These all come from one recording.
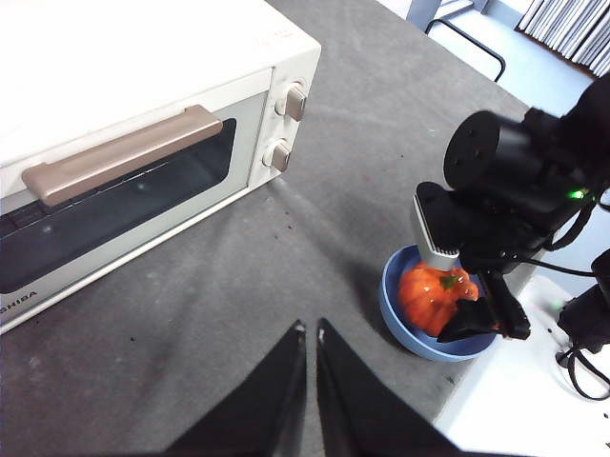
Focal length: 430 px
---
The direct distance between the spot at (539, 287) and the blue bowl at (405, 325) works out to 23.6 cm.
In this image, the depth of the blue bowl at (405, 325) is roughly 47.5 cm.
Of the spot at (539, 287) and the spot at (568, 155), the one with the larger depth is the spot at (539, 287).
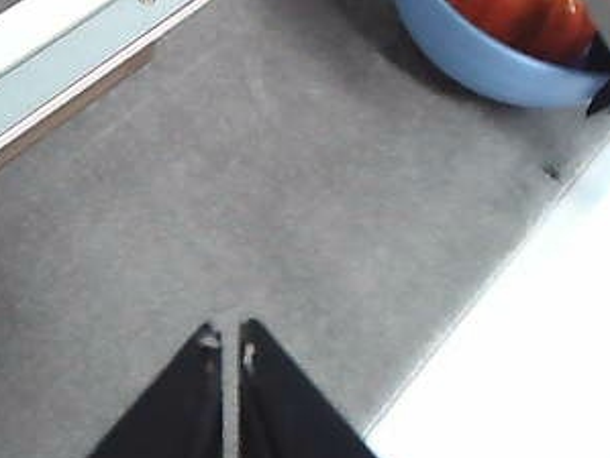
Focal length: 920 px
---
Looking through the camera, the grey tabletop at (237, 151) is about 37.9 cm away.
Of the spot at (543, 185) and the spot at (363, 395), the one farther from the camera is the spot at (543, 185).
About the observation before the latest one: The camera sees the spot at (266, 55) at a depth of 37.5 cm.
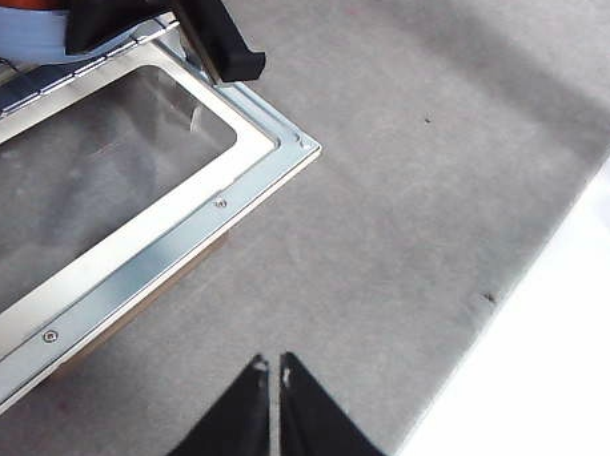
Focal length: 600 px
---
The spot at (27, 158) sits 39.4 cm from the camera.
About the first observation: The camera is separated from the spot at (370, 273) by 53.2 cm.
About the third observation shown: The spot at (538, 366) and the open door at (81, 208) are 31.7 cm apart.
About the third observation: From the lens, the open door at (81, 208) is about 38.4 cm away.
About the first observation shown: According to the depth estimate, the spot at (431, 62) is 89.0 cm from the camera.
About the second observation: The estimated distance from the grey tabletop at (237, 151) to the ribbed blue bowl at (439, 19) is 9.7 cm.
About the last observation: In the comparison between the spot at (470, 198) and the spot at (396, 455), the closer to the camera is the spot at (396, 455).
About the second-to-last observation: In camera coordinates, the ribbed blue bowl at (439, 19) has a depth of 36.9 cm.
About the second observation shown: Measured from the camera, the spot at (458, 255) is 39.4 cm away.
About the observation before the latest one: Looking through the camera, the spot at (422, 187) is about 40.2 cm away.
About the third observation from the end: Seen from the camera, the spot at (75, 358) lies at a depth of 38.7 cm.
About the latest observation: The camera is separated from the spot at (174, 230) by 34.7 cm.
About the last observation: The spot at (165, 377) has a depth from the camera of 34.1 cm.
